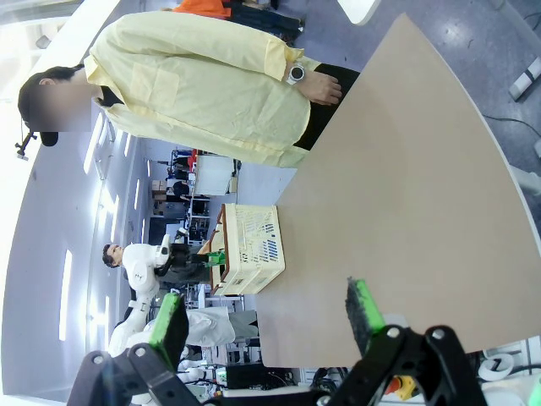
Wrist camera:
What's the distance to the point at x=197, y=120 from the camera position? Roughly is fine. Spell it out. Seven hundred fifty-two millimetres.
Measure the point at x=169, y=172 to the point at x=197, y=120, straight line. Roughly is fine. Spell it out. Four thousand five hundred five millimetres.
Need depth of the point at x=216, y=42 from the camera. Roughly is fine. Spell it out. Six hundred twenty-seven millimetres.
